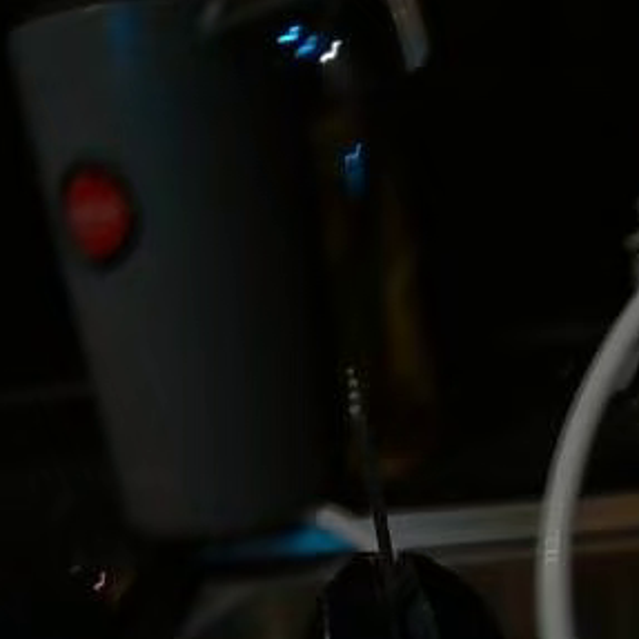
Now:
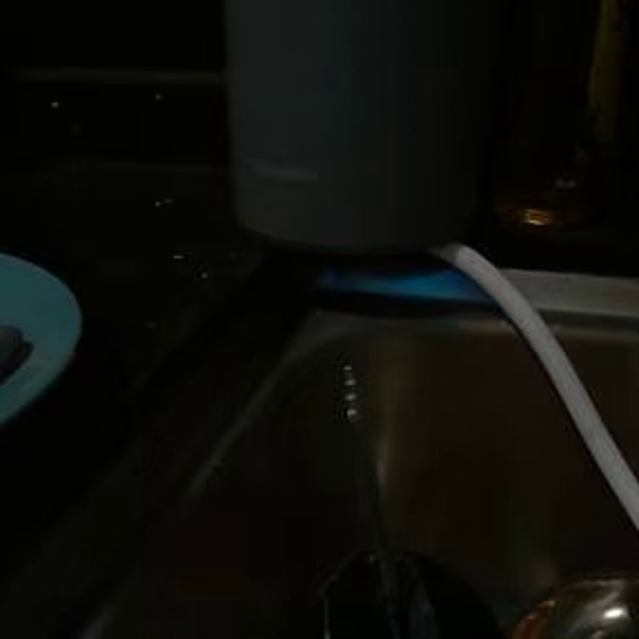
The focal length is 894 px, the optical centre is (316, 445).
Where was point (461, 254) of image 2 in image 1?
[321, 514]
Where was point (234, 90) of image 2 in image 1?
[105, 416]
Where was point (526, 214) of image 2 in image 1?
[372, 467]
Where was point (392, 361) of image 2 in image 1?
[279, 620]
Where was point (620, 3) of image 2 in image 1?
[408, 293]
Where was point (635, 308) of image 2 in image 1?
[476, 533]
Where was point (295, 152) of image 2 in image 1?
[162, 461]
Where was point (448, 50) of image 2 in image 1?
[273, 361]
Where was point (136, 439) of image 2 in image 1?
out of view
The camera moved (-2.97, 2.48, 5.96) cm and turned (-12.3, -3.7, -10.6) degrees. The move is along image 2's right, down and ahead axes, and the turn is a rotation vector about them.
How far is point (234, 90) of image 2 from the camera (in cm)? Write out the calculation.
Match in image 1: (105, 416)
Lens distortion: small
Corrected for the turn = (105, 416) rotated by (12.3, 3.7, 10.6) degrees = (186, 188)
Parallax in y = 188 - 90 = 98 px
Pixels from centre = 188 - 445 = -257 px
Depth = (focal length * move down - pixels from centre * move ahead) / parallax = (894 * 2.48 - (-257) * 5.96) / 98 = (2217.12 - (-1531.72)) / 98 = 3748.84 / 98 = 38.3 cm
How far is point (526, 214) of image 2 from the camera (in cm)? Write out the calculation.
Match in image 1: (372, 467)
Lens distortion: small
Corrected for the turn = (372, 467) rotated by (12.3, 3.7, 10.6) degrees = (444, 289)
Parallax in x = 444 - 526 = -82 px
Pixels from centre = 444 - 316 = 128 px
Depth = (focal length * move right - pixels from centre * move ahead) / parallax = (894 * (-2.97) - 128 * 5.96) / (-82) = (-2655.18 - 762.88) / (-82) = -3418.06 / (-82) = 41.7 cm
